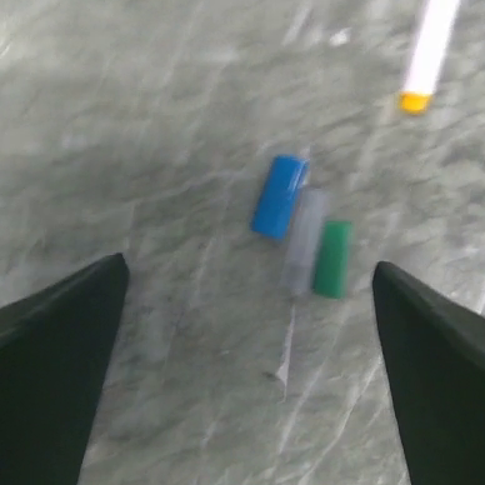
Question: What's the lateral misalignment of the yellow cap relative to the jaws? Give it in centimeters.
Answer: Just about 6.4cm right.

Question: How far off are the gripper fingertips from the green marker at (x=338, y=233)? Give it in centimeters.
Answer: That's about 5.6cm.

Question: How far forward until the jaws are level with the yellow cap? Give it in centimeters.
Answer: Around 8.1cm to go.

